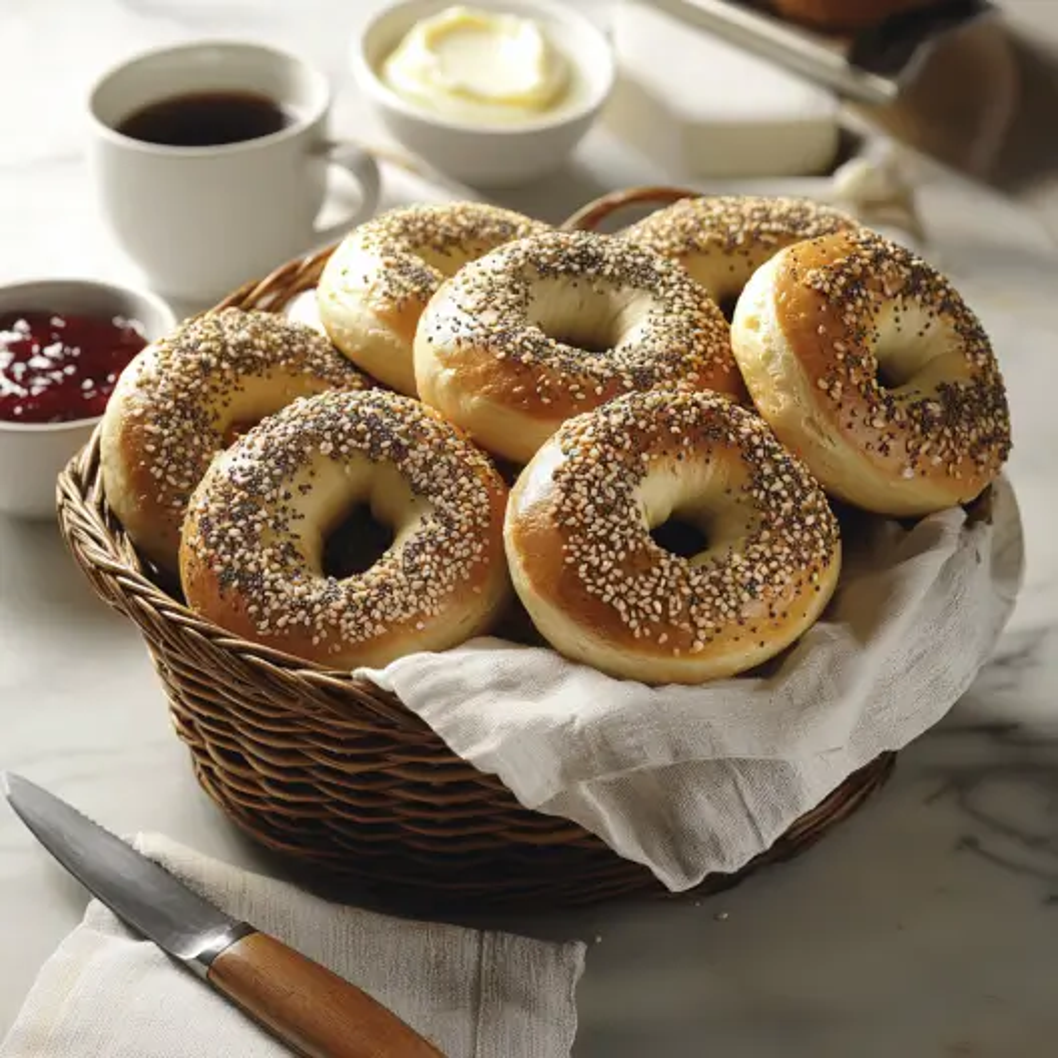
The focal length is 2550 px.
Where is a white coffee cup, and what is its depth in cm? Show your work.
Position in the image: (219, 183)
Edge pixels: (93, 163), (377, 179)
Span in pixels = √((377 - 93)² + (179 - 163)²) = 284 px
Real span ≈ 11.8 cm
Depth = focal length · real span / span in pixels = 2550 · 11.8 / 284 = 106.0 cm
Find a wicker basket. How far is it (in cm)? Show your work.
Position in the image: (359, 736)
Edge pixels: (59, 513), (720, 886)
Span in pixels = √((720 - 59)² + (886 - 513)²) = 759 px
Real span ≈ 24.1 cm
Depth = focal length · real span / span in pixels = 2550 · 24.1 / 759 = 81.0 cm
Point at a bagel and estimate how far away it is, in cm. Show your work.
Position in the image: (646, 580)
Edge pixels: (509, 519), (838, 560)
Span in pixels = √((838 - 509)² + (560 - 519)²) = 332 px
Real span ≈ 10.3 cm
Depth = focal length · real span / span in pixels = 2550 · 10.3 / 332 = 79.1 cm
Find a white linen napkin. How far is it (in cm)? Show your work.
Position in the image: (740, 726)
Edge pixels: (481, 768), (1004, 618)
Span in pixels = √((1004 - 481)² + (768 - 618)²) = 544 px
Real span ≈ 16.6 cm
Depth = focal length · real span / span in pixels = 2550 · 16.6 / 544 = 77.8 cm
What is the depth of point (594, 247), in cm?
88.6
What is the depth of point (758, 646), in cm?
78.8
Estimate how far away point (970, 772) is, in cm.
89.5
